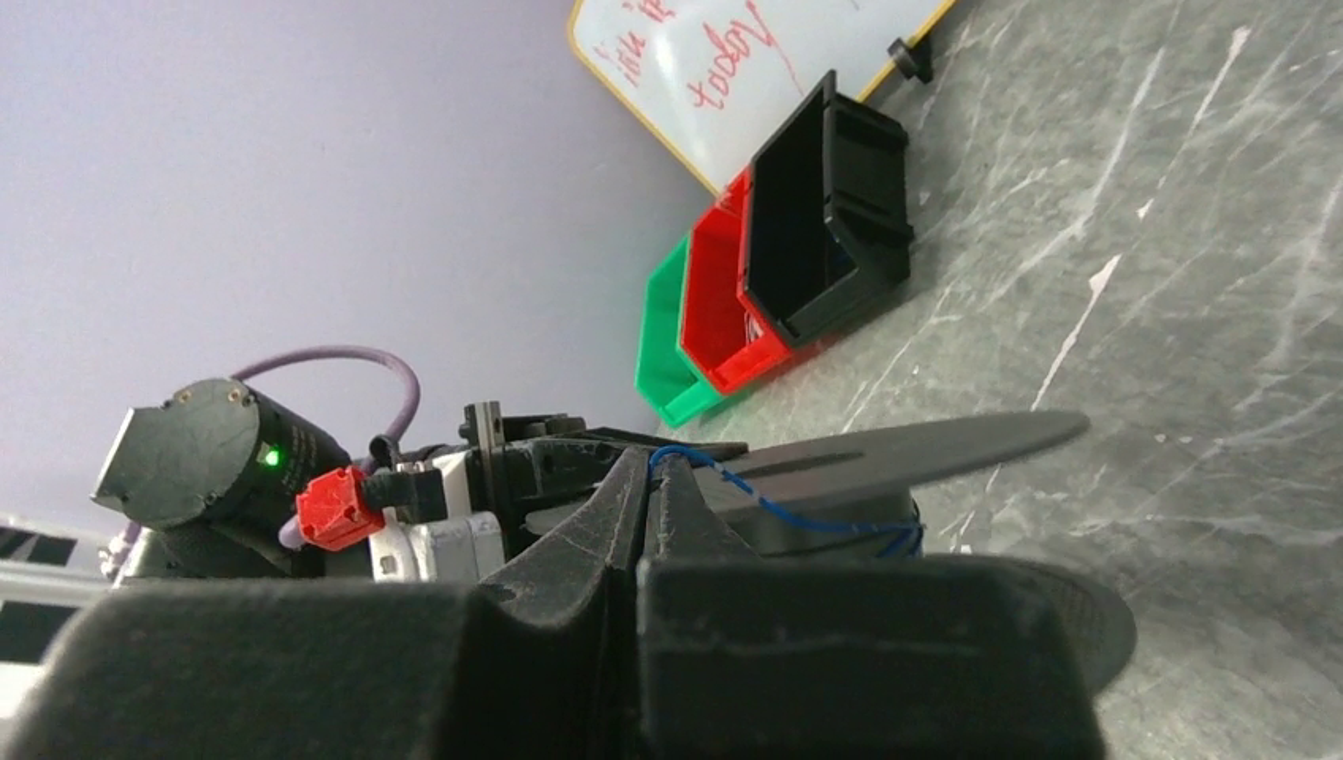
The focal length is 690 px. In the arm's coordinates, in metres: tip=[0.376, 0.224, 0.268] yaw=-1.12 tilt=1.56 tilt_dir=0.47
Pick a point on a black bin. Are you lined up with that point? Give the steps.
Black bin: pixel (851, 233)
Where the gripper would land if lowered straight down: (1332, 638)
Gap right in the image ≈ -0.104 m
Gap up in the image ≈ 0.292 m
Image right, in the arm's axes = (cos(yaw), sin(yaw)) = (cos(-1.12), sin(-1.12)) = (0.436, -0.900)
Image up, in the arm's axes = (-sin(yaw), cos(yaw)) = (0.900, 0.436)
Move = gap right × image right + gap up × image up = -0.104 × (0.436, -0.900) + 0.292 × (0.900, 0.436) = (0.217, 0.221) m
Target = tip + move = (0.376, 0.224) + (0.217, 0.221) = (0.593, 0.445) m
Distance to move = √(0.217² + 0.221²) = 0.310 m
Lined up (within 0.02 m)? 0.310 ≥ 0.02, so no
